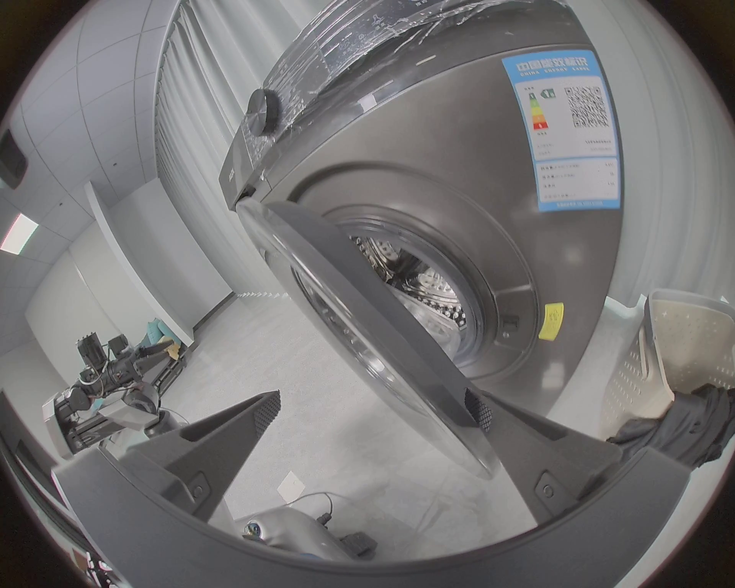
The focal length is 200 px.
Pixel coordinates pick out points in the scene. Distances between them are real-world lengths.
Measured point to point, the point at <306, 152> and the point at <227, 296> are 145 inches apart.
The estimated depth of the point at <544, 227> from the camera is 5 inches.
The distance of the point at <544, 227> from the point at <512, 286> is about 3 inches.
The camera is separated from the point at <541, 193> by 4 inches.
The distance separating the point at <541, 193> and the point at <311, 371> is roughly 42 inches.
